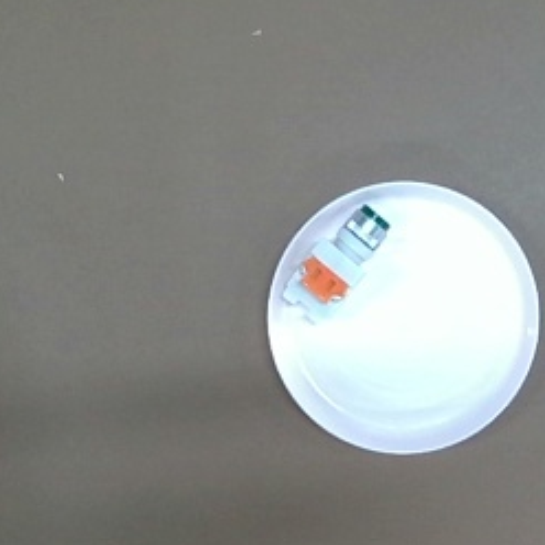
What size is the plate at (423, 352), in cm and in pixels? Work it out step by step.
Real size ≈ 18.5 cm
Opposite edges: (403, 183), (403, 453)
Apparent size = 453 - 183 = 270 px
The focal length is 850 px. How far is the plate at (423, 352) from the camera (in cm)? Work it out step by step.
Distance = focal length * real size / apparent size = 850 * 18.5 / 270 = 58.2 cm
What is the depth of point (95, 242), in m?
0.594
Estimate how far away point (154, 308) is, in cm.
59.9
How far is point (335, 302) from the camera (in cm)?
56.8
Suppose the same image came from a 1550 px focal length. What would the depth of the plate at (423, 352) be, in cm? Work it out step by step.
Distance = focal length * real size / apparent size = 1550 * 18.5 / 270 = 106.2 cm
